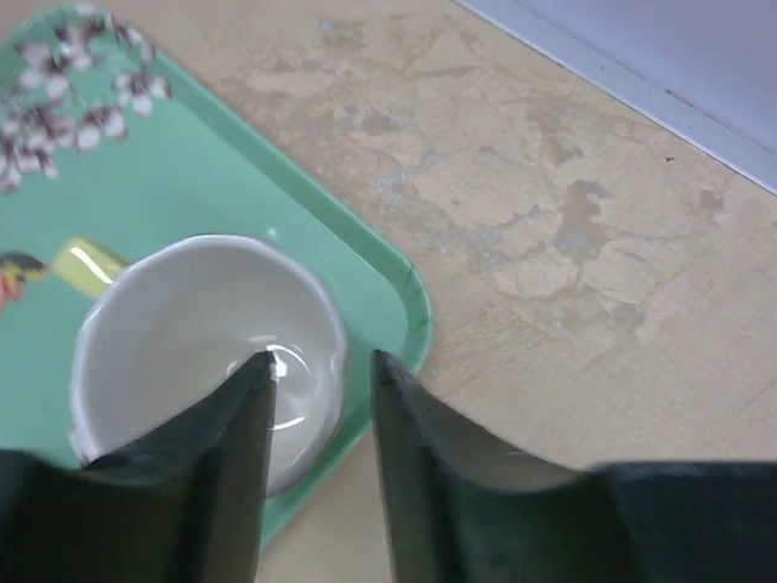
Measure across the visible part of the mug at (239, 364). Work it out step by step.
Physical span ≈ 8.2 cm
Edge pixels: (72, 368), (344, 363)
Span in the image = √((344 - 72)² + (368 - 363)²) = 272 px
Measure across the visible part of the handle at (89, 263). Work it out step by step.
Physical span ≈ 2.6 cm
Edge pixels: (74, 286), (101, 246)
Span in the image = √((101 - 74)² + (286 - 246)²) = 48 px
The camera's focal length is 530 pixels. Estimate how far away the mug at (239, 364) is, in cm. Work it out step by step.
Depth = focal length · physical span / span in the image = 530 · 8.2 / 272 = 16.0 cm
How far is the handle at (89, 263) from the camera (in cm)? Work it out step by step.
Depth = focal length · physical span / span in the image = 530 · 2.6 / 48 = 28.7 cm
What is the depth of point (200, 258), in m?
0.165
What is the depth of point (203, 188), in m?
0.294
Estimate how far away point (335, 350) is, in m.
0.157
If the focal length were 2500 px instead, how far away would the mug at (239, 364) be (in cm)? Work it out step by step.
Depth = focal length · physical span / span in the image = 2500 · 8.2 / 272 = 75.4 cm
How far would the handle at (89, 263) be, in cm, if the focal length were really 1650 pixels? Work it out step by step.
Depth = focal length · physical span / span in the image = 1650 · 2.6 / 48 = 89.4 cm
